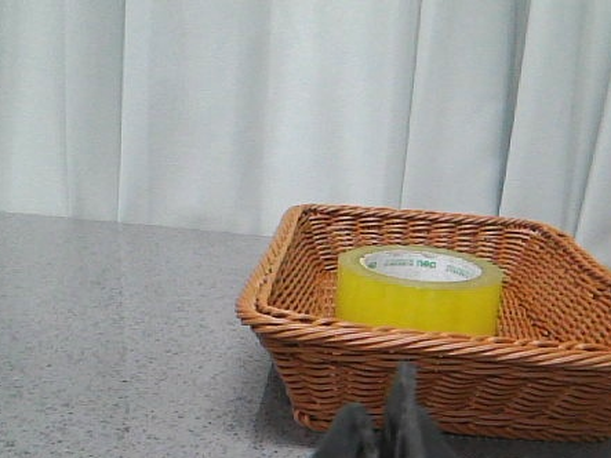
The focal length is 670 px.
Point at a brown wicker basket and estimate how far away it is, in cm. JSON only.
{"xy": [585, 352], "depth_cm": 31.5}
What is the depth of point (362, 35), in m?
0.723
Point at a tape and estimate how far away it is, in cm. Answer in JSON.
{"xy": [422, 289], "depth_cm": 40.1}
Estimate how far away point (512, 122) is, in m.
0.763
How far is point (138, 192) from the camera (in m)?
0.762
